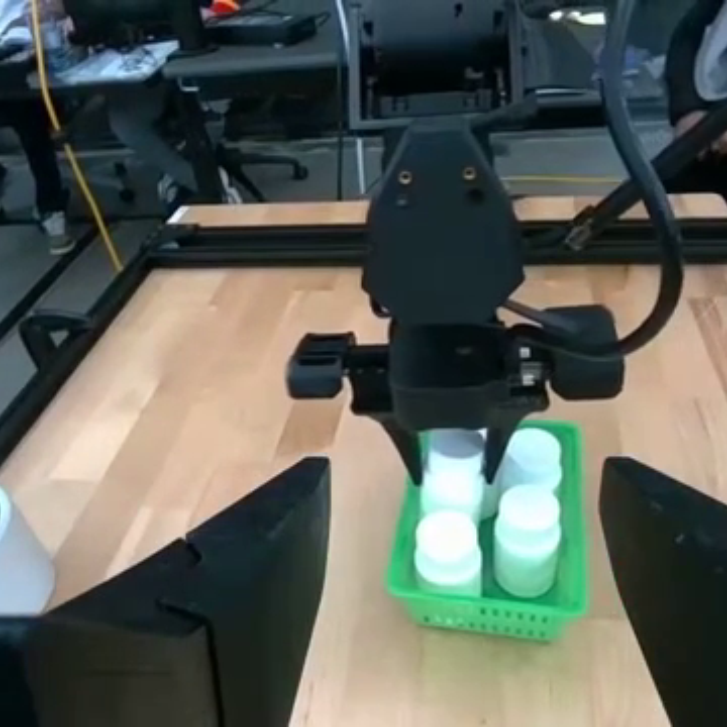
**Question:** Would the robot find the bottle at (449, 554) too wide for its fingers, which open to 7.1 cm? (yes/no)
**Answer:** no

**Question:** Centring the green basket at (497, 614) horizontally in the frame: does it need to travel right or left?
**Answer:** left

